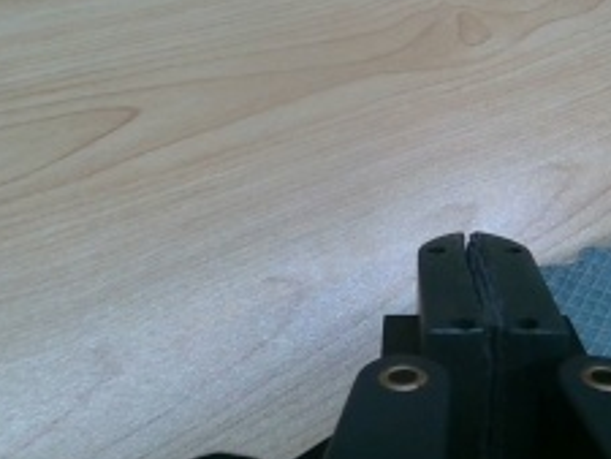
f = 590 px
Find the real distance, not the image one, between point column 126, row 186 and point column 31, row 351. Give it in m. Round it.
0.04 metres.
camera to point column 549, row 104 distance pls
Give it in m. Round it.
0.17 metres.
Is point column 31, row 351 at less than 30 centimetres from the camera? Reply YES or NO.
YES.
